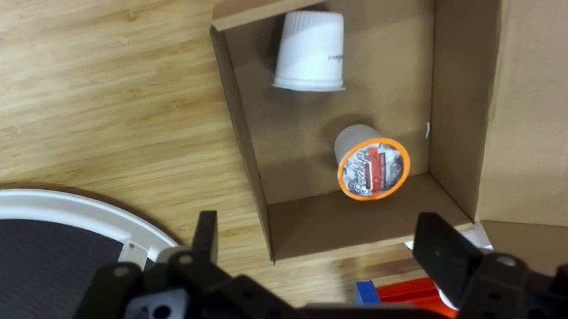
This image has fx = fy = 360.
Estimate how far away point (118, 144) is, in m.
0.292
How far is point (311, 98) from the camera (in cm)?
27.8
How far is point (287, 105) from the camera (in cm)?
28.0
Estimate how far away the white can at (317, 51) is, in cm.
21.6
